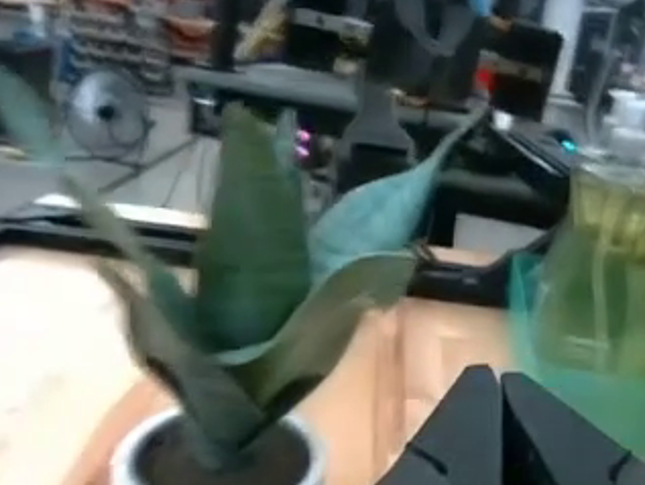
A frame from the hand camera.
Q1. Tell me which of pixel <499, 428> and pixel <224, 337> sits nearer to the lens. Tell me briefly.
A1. Looks like pixel <499, 428>.

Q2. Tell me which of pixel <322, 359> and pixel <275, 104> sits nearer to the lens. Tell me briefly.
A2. Looks like pixel <322, 359>.

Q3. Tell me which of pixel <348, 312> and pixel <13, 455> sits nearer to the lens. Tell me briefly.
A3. Looks like pixel <348, 312>.

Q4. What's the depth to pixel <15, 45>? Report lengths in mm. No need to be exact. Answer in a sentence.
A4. It's 4426 mm away.

